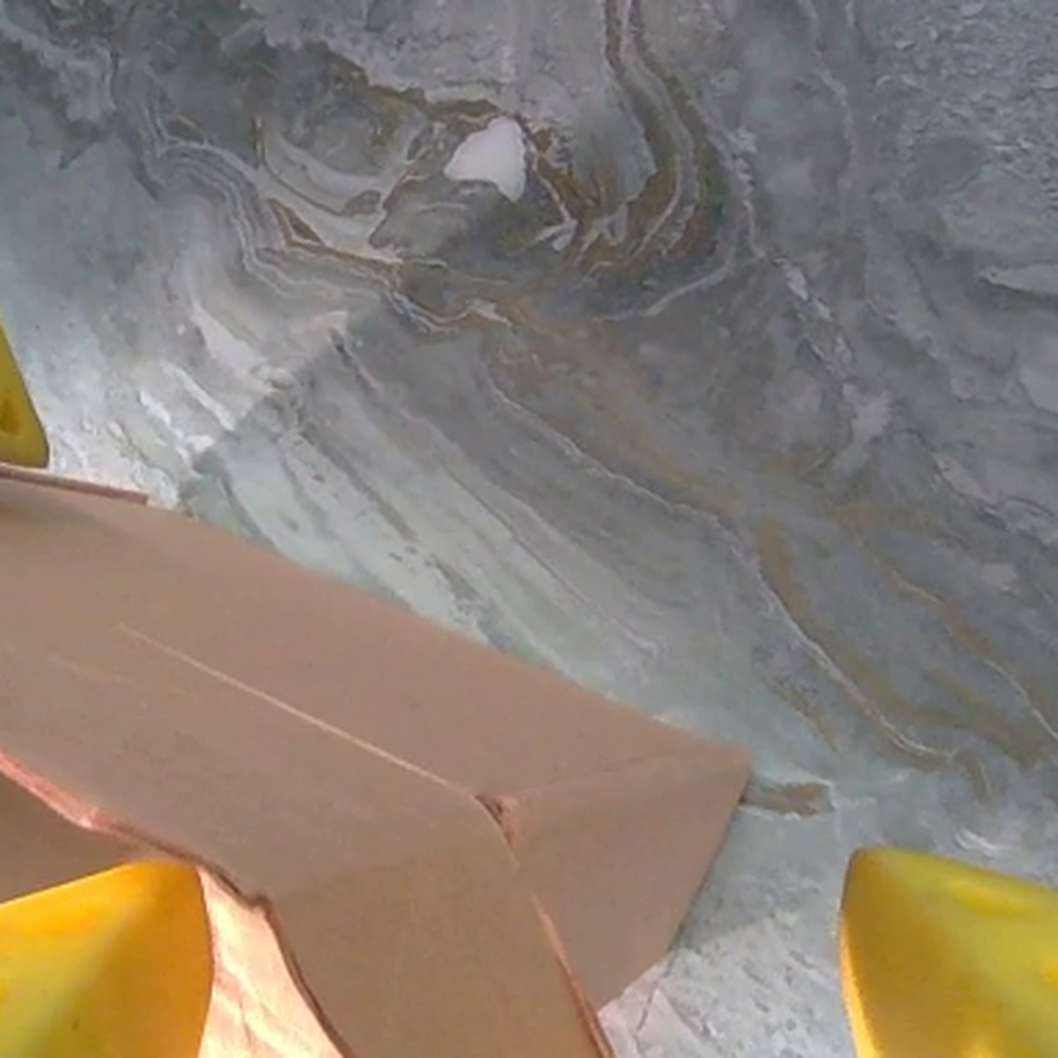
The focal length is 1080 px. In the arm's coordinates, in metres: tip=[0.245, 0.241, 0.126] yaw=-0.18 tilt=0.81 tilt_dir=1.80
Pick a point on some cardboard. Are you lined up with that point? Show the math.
Cardboard: pixel (444, 844)
Going straight down, the gripper lands at: (764, 860)
Offset right in the picture ≈ -0.009 m
Offset up in the picture ≈ 0.005 m
Picture right, in the arm's axes = (cos(yaw), sin(yaw)) = (cos(-0.18), sin(-0.18)) = (0.984, -0.179)
Picture up, in the arm's axes = (-sin(yaw), cos(yaw)) = (0.179, 0.984)
Move = offset right × picture right + offset up × picture up = -0.009 × (0.984, -0.179) + 0.005 × (0.179, 0.984) = (-0.008, 0.007) m
New position = tip + move = (0.245, 0.241) + (-0.008, 0.007) = (0.237, 0.248) m
Distance to move = √((-0.008)² + 0.007²) = 0.011 m
Lined up (within 0.02 m)? 0.011 < 0.02, so yes
